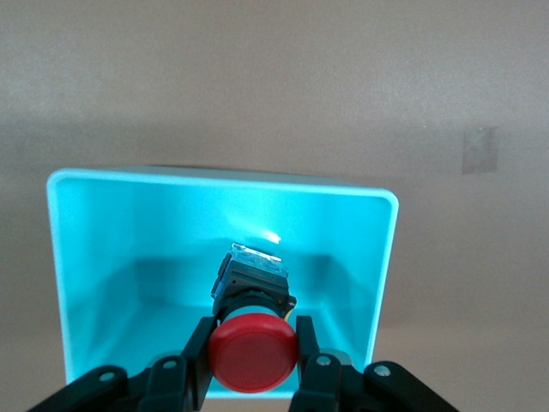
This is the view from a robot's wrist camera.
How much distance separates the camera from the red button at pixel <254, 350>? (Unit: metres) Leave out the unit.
0.128
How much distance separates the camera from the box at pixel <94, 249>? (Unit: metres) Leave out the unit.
0.158
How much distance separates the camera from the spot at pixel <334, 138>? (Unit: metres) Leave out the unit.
0.201
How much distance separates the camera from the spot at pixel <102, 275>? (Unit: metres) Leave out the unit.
0.168
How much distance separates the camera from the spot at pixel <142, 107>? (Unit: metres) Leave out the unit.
0.187
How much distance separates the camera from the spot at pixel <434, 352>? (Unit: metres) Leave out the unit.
0.249
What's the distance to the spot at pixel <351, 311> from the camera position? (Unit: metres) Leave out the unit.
0.181
